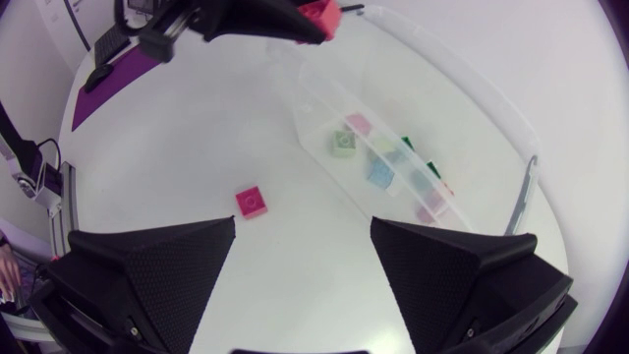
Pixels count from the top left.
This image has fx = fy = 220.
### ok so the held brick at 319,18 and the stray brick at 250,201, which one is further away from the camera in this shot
The stray brick

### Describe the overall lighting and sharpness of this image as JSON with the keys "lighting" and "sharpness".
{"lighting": "bright, with a pale tabletop", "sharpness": "somewhat soft"}

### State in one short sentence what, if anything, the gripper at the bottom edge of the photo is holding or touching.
The gripper at the bottom edge has its jaws open and isn't holding anything.

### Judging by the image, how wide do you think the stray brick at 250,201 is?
~0.033 m

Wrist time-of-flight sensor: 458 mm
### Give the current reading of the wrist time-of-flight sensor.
458 mm

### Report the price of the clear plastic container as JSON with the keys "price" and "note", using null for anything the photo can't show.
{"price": null, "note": "The price can't be told from the photo."}

